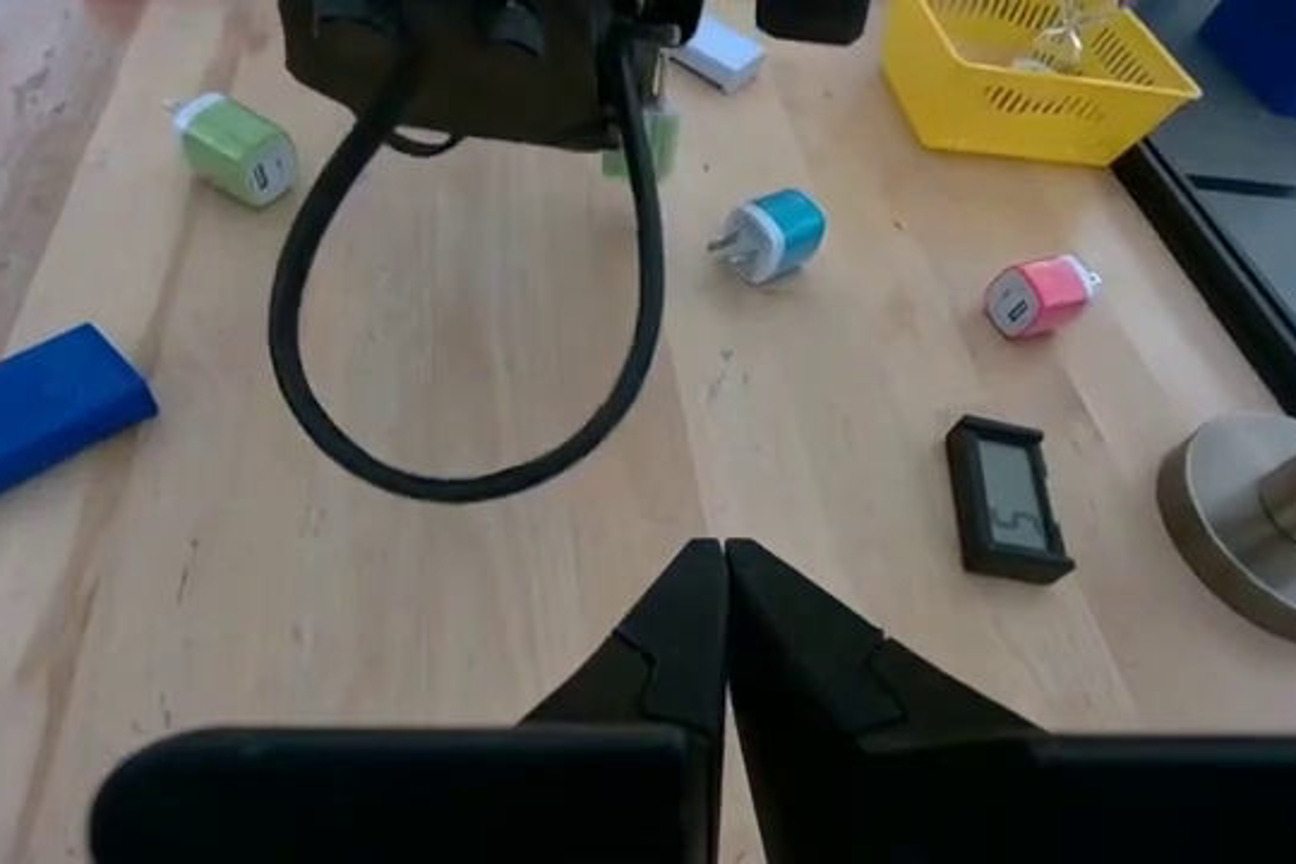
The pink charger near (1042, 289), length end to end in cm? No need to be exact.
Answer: 5cm
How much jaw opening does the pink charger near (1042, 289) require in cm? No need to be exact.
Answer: 3cm
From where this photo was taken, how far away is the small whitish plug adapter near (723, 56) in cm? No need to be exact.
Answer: 43cm
